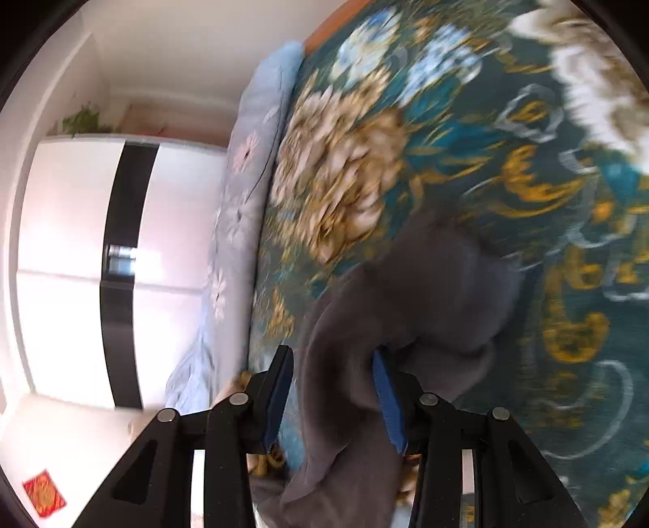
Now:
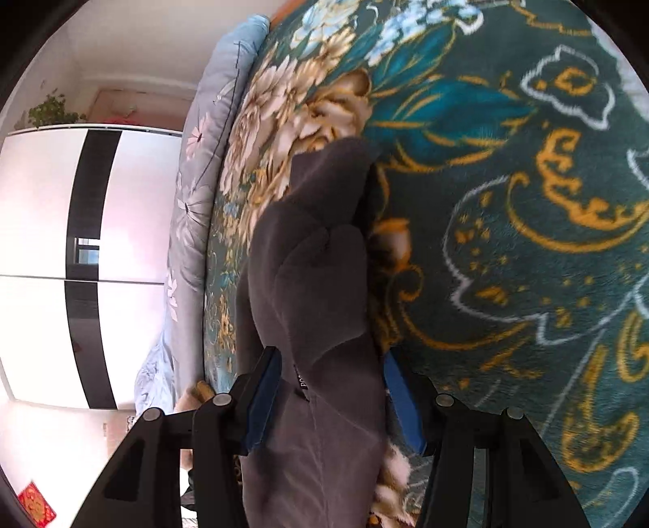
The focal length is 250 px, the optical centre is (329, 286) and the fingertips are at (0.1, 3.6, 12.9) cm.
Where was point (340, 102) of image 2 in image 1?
[383, 130]
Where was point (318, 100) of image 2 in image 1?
[365, 129]
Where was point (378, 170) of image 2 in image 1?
[415, 180]
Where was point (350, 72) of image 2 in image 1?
[389, 107]
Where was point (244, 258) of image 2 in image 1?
[304, 253]
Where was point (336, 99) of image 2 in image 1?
[380, 128]
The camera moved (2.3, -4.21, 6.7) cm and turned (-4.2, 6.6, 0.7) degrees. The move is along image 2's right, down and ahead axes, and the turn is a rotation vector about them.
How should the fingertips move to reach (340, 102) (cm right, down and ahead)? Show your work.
In image 1: (383, 130)
Lens distortion: too large to triangulate
Depth by eye ≈ 16.4 cm
Right of the camera ≈ 0.9 cm
Down from the camera ≈ -15.0 cm
From the fingertips = (right, down, depth) − fingertips = (0.9, -15.0, 16.4) − (0.1, 3.6, 12.9) = (0.8, -18.6, 3.5) cm
Between the fingers? no
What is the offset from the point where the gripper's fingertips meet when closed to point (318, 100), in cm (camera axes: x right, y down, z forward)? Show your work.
In image 1: (365, 129)
Lens distortion: too large to triangulate
Depth by eye ≈ 19.0 cm
Right of the camera ≈ -1.1 cm
Down from the camera ≈ -17.6 cm
From the fingertips = (right, down, depth) − fingertips = (-1.1, -17.6, 19.0) − (0.1, 3.6, 12.9) = (-1.2, -21.2, 6.1) cm
Between the fingers? no
